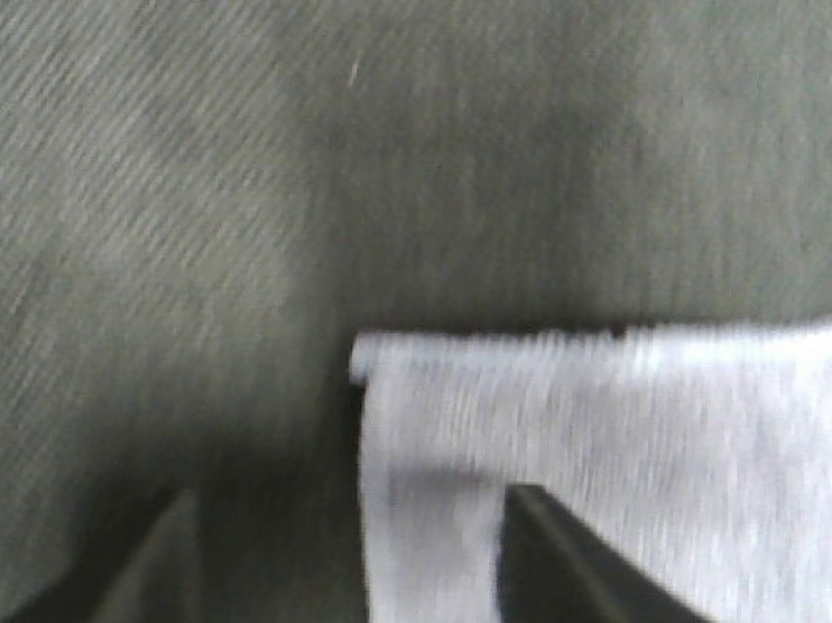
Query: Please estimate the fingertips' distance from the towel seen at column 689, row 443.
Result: Approx. 6.2 cm
